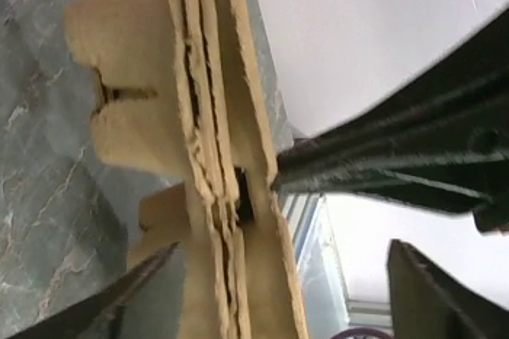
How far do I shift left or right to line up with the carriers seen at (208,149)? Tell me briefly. Should be 26 millimetres to the left.
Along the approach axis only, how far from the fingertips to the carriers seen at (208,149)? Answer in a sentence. It's 53 millimetres.
